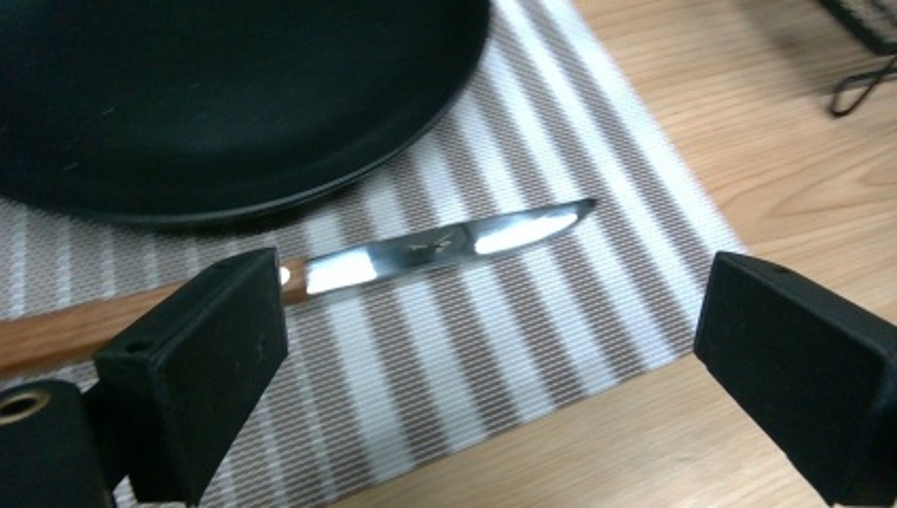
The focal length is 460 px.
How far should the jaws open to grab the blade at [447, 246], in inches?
The blade at [447, 246]: about 0.5 inches.
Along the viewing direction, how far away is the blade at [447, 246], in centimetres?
About 15.9 centimetres from the camera.
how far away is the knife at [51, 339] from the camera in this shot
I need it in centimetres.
Somewhere near 12.6 centimetres.
